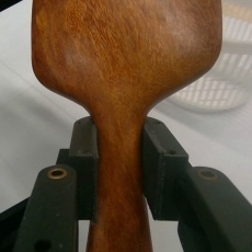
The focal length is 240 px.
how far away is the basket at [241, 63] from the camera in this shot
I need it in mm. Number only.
226

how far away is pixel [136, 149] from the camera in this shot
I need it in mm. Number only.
89

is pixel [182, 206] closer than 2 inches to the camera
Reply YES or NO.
NO

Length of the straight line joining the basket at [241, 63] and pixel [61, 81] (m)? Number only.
0.195

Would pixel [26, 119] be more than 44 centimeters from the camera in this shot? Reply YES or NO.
NO

